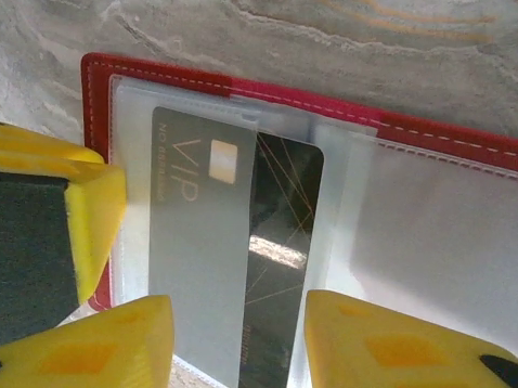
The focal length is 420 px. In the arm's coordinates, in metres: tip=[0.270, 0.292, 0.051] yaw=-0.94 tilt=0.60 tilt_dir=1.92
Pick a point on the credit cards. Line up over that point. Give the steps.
Credit cards: pixel (212, 250)
Where the gripper would land: (291, 259)
Offset right in the image ~ -0.025 m
Offset up in the image ~ -0.004 m
Image right, in the arm's axes = (cos(yaw), sin(yaw)) = (cos(-0.94), sin(-0.94)) = (0.590, -0.808)
Image up, in the arm's axes = (-sin(yaw), cos(yaw)) = (0.808, 0.590)
Move = offset right * image right + offset up * image up = -0.025 * (0.590, -0.808) + (-0.004) * (0.808, 0.590) = (-0.018, 0.018) m
Goal = tip + move = (0.270, 0.292) + (-0.018, 0.018) = (0.252, 0.310) m
Distance to move = sqrt((-0.018)**2 + 0.018**2) = 0.025 m
Lined up before moving (within 0.02 m)? 0.025 >= 0.02, so no
